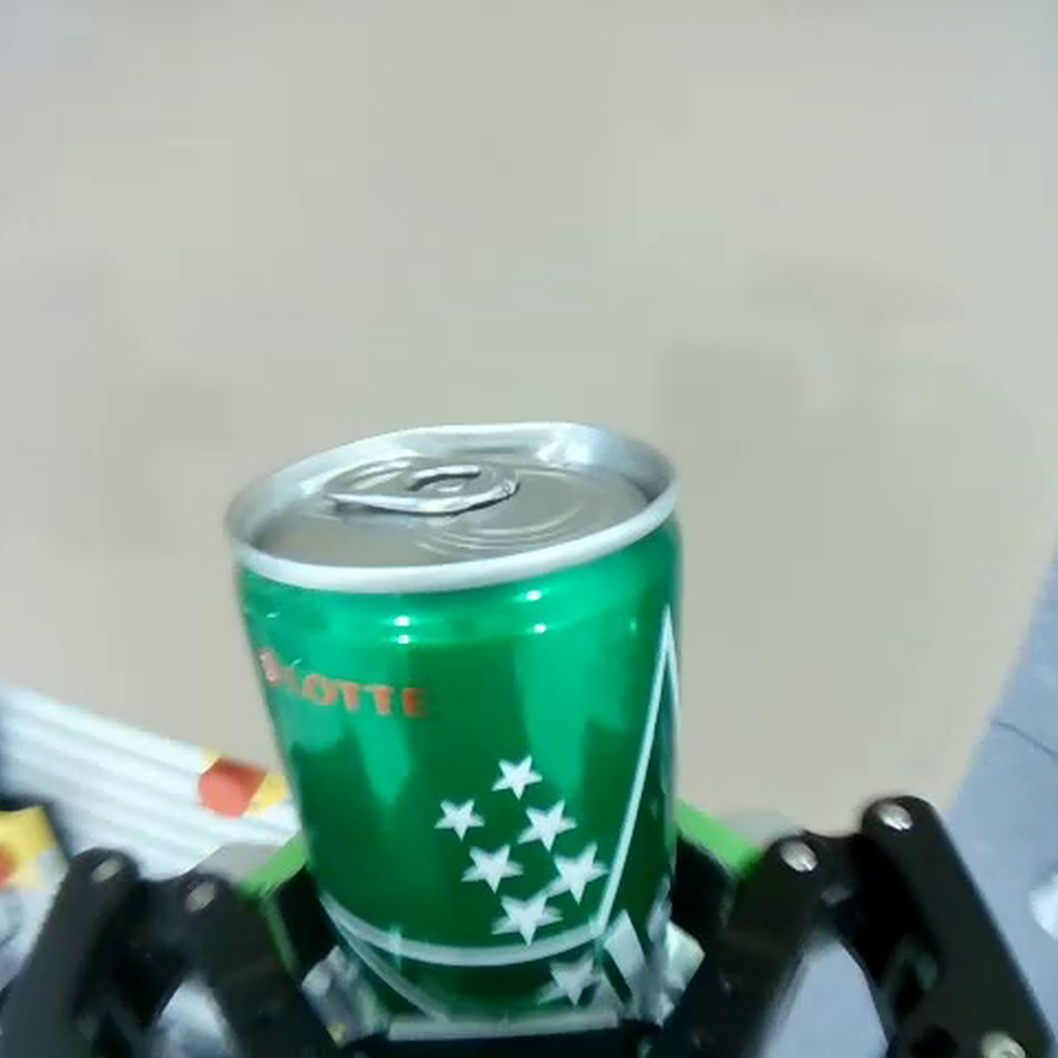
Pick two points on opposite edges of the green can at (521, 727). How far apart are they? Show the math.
Physical size ≈ 5.0 cm
Endpoints: (279, 739), (673, 721)
Apparent size = √((673 − 279)² + (739 − 721)²) = 394 px
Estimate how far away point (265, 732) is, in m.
0.42
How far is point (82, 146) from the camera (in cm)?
32.4
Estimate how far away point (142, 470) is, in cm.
37.5
